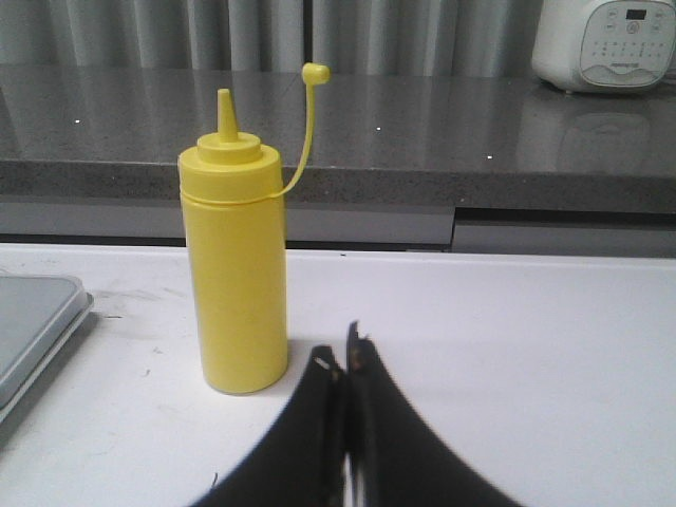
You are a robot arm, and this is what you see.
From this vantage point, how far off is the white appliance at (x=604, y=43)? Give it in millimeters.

Approximately 817 mm.

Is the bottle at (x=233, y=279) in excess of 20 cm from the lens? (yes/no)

Yes

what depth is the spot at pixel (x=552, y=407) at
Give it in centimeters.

Close to 36.0 cm.

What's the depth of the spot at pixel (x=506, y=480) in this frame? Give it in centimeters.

I'd say 30.6 cm.

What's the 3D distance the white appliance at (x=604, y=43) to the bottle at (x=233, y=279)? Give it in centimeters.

Best guess: 76.7 cm.

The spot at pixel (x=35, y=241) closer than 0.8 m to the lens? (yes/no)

Yes

